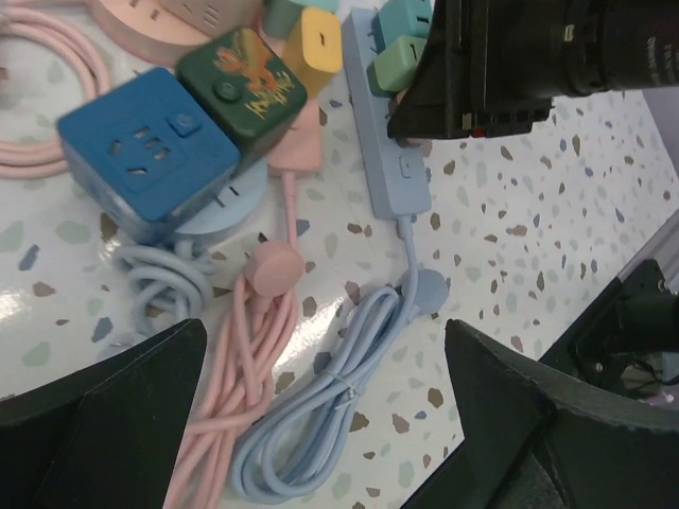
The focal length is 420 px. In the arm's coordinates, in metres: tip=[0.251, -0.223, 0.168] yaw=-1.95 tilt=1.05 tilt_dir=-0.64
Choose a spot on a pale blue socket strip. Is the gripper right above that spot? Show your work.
Pale blue socket strip: at (395, 169)
Spot straight below the gripper: (248, 324)
Gap right in the image ~ 0.115 m
Gap up in the image ~ 0.123 m
Image right, in the arm's axes = (cos(yaw), sin(yaw)) = (cos(-1.95), sin(-1.95)) = (-0.370, -0.929)
Image up, in the arm's axes = (-sin(yaw), cos(yaw)) = (0.929, -0.370)
Move = gap right * image right + gap up * image up = 0.115 * (-0.370, -0.929) + 0.123 * (0.929, -0.370) = (0.072, -0.152) m
Goal = tip + move = (0.251, -0.223) + (0.072, -0.152) = (0.323, -0.375) m
Distance to move = sqrt(0.072**2 + (-0.152)**2) = 0.168 m
Lined up (within 0.02 m)? 0.168 >= 0.02, so no
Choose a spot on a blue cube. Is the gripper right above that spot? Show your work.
Blue cube: at (144, 151)
Spot straight below the gripper: (248, 324)
Gap right in the image ~ -0.064 m
Gap up in the image ~ 0.078 m
Image right, in the arm's axes = (cos(yaw), sin(yaw)) = (cos(-1.95), sin(-1.95)) = (-0.370, -0.929)
Image up, in the arm's axes = (-sin(yaw), cos(yaw)) = (0.929, -0.370)
Move = gap right * image right + gap up * image up = -0.064 * (-0.370, -0.929) + 0.078 * (0.929, -0.370) = (0.096, 0.031) m
Goal = tip + move = (0.251, -0.223) + (0.096, 0.031) = (0.347, -0.192) m
Distance to move = sqrt(0.096**2 + 0.031**2) = 0.101 m
Lined up (within 0.02 m)? 0.101 >= 0.02, so no
